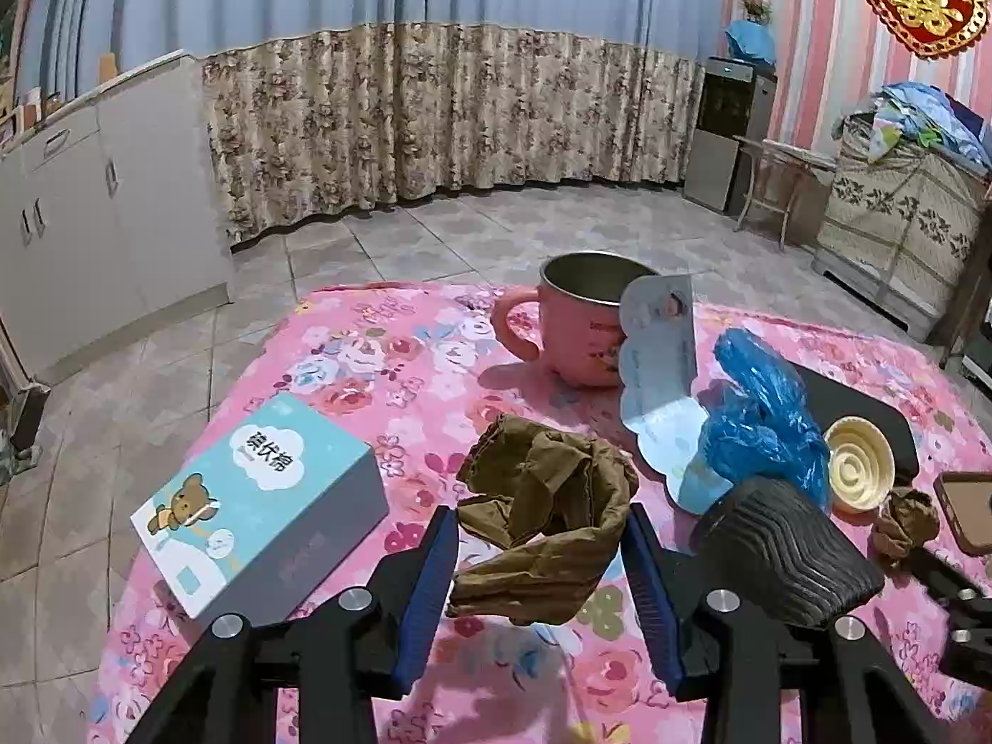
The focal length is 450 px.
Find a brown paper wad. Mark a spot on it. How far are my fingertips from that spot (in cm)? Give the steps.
Where the fingertips would meet: pixel (536, 523), depth ≈ 13.1 cm
Brown paper wad: pixel (545, 519), depth ≈ 11.3 cm
Forward = object depth - fingertip depth = 11.3 - 13.1 = -1.8 cm
Right of the fingertips ≈ 0.2 cm
Down from the fingertips ≈ -0.6 cm
Total distance = sqrt(forward^2 + right^2 + down^2) = sqrt((-1.8)^2 + 0.2^2 + (-0.6)^2) = 1.9 cm
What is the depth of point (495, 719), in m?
0.139
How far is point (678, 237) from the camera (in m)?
1.946
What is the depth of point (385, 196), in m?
1.918
